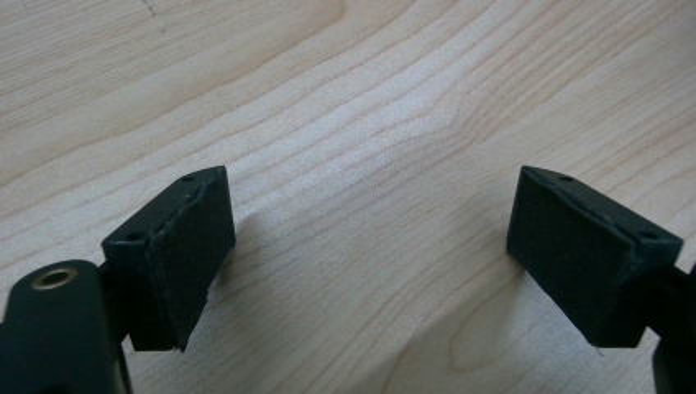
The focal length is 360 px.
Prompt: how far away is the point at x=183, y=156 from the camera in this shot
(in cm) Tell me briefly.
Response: About 11.5 cm.

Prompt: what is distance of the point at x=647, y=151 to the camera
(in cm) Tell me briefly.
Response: Somewhere near 12.0 cm.

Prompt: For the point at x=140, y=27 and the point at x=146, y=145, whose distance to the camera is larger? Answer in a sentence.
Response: The point at x=140, y=27 is deeper.

